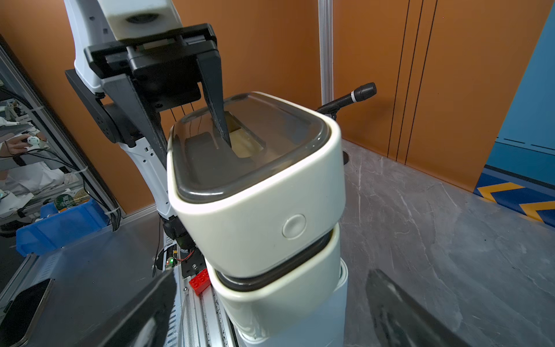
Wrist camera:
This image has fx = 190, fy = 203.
Input: I'm trying to tell which is farther from the camera, the surface at (257,64) or the top tissue box @ (255,216).
Output: The surface at (257,64)
Input: I'd like the distance from the camera to the surface at (128,263).
Output: 57.4cm
Input: Can you see whether the surface at (472,67) or the surface at (372,113) is farther from the camera?
Output: The surface at (372,113)
Input: Would you say the surface at (380,189) or the surface at (379,303) is farther from the camera?
Output: The surface at (380,189)
Input: how far between the top tissue box @ (255,216) and the surface at (401,298)
Output: 6.9cm
